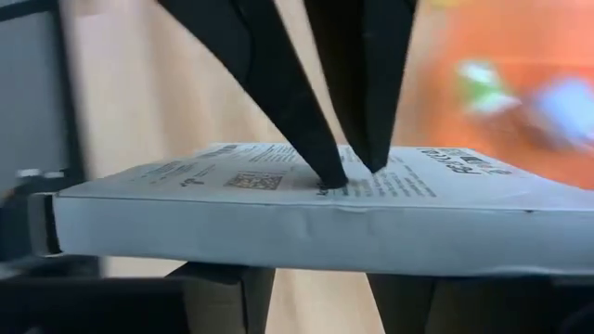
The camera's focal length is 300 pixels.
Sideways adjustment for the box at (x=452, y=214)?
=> right: 0.7 in
